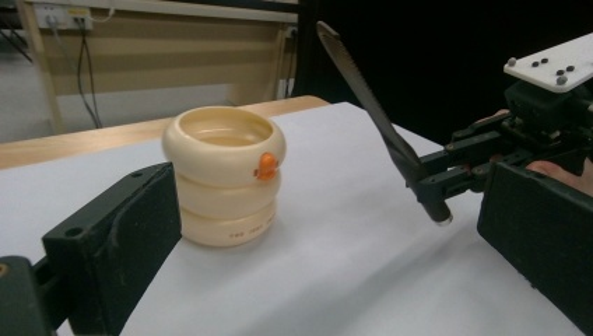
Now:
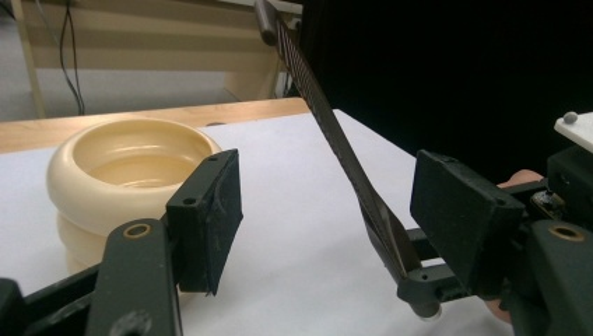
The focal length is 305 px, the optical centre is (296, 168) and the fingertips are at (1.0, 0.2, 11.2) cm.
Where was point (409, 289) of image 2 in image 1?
[422, 191]
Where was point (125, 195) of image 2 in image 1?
[226, 151]
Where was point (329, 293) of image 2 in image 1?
[363, 225]
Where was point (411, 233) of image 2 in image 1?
[422, 158]
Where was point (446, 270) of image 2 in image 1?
[449, 173]
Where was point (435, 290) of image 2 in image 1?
[441, 189]
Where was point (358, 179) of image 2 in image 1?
[382, 124]
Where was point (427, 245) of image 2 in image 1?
[433, 164]
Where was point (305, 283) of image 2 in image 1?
[343, 221]
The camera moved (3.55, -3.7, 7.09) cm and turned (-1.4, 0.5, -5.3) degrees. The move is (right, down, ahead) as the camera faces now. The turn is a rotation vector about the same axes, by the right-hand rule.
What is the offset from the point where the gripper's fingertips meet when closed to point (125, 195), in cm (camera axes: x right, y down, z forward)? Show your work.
Match in image 1: (226, 151)
Lens distortion: small
With the camera's turn undone = (226, 151) rotated by (1.4, -0.5, 5.3) degrees = (225, 137)
Shift in x = 225 - 125 = 100 px
Pixels from centre = 225 - 296 = -71 px
Depth = (focal length × move right - pixels from centre × move ahead) / shift = (305 × 3.55 - (-71) × 7.09) / 100 = (1082.75 - (-503.39)) / 100 = 1586.14 / 100 = 15.9 cm
Right of the camera = (x - centre x) × depth / focal length = (125 - 296) × 15.9 / 305 = -8.9 cm
Down from the camera = (y - centre y) × depth / focal length = (195 - 168) × 15.9 / 305 = 1.4 cm
Offset = (right, down, depth) - fingertips = (-8.9, 1.4, 15.9) - (1.0, 0.2, 11.2) = (-9.9, 1.2, 4.7) cm
Between the fingers? no
